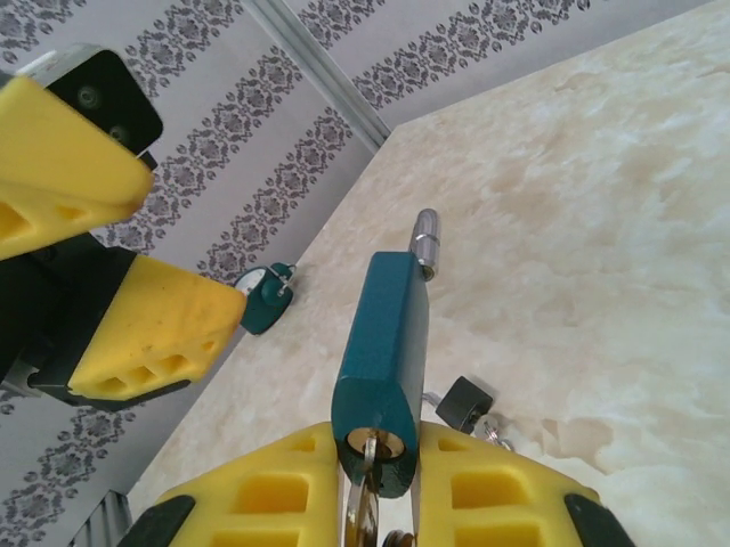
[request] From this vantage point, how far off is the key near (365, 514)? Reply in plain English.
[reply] Depth: 2.9 inches.
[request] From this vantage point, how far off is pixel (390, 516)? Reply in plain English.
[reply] Depth: 11.4 inches.
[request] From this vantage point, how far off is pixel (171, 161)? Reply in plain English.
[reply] Depth: 26.5 inches.
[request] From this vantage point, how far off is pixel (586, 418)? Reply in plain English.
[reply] Depth: 9.6 inches.
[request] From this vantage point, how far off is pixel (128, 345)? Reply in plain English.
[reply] Depth: 6.0 inches.
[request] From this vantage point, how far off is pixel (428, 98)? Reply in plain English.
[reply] Depth: 28.5 inches.
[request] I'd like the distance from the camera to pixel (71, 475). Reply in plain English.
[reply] 24.1 inches, roughly.
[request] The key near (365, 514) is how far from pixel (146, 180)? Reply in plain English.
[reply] Roughly 3.5 inches.
